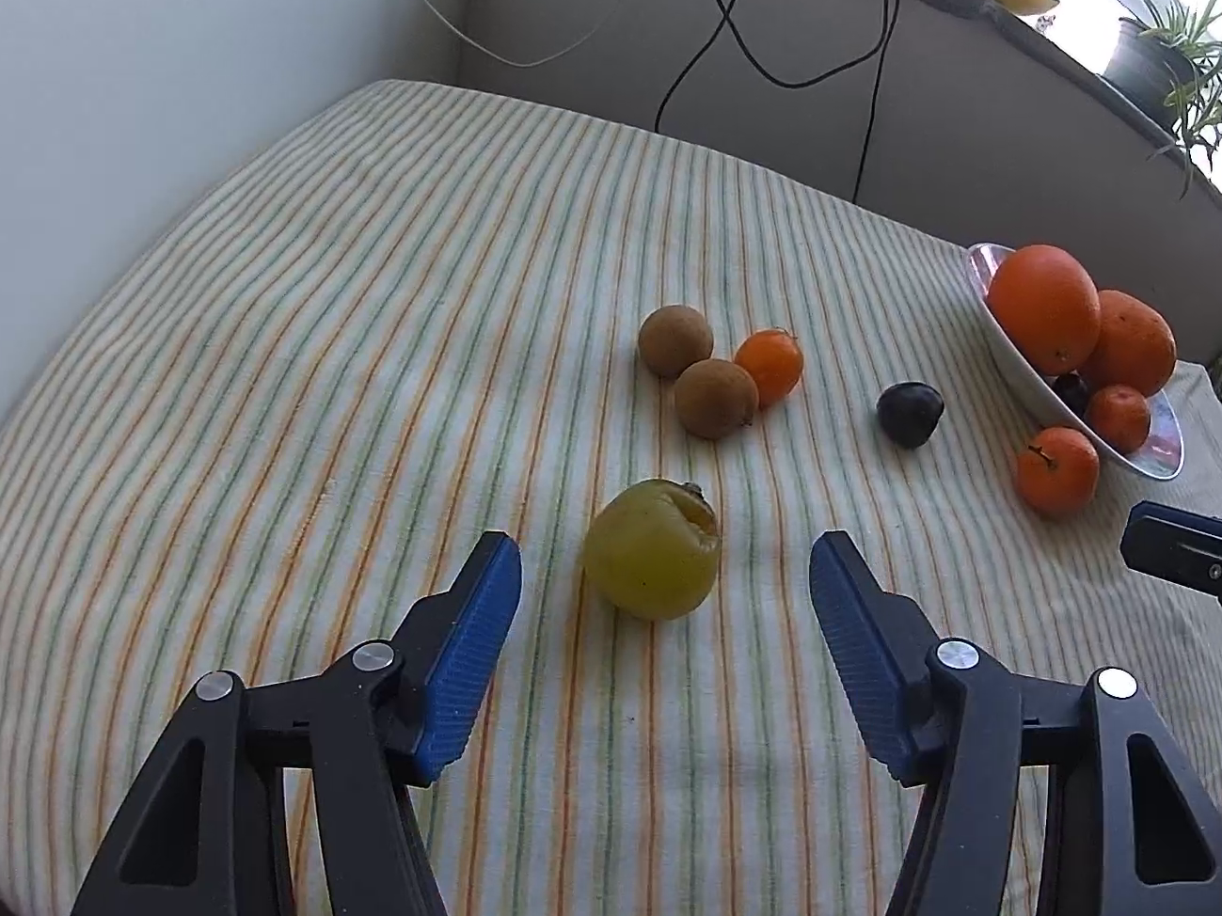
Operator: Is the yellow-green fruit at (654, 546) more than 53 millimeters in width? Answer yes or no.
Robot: no
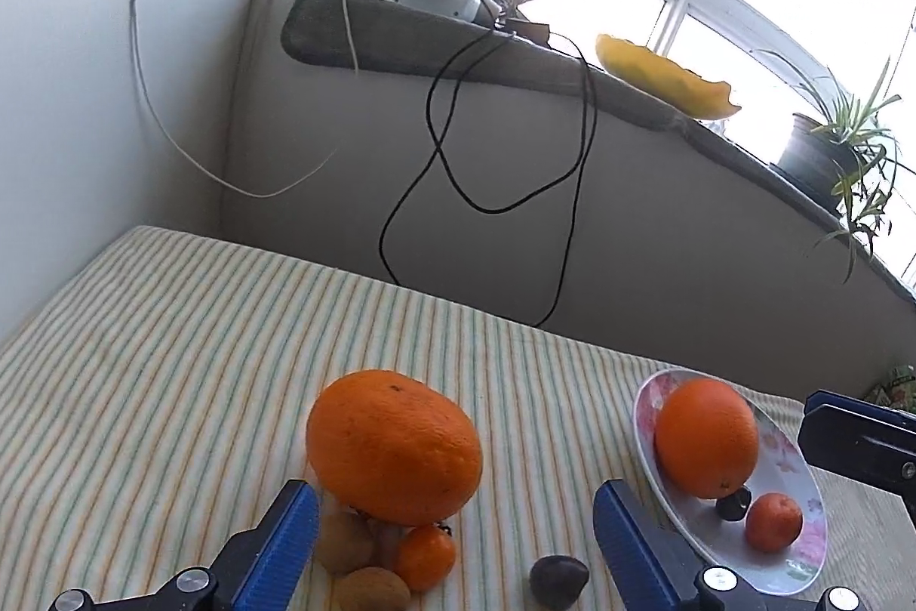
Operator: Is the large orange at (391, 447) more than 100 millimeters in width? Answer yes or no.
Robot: no
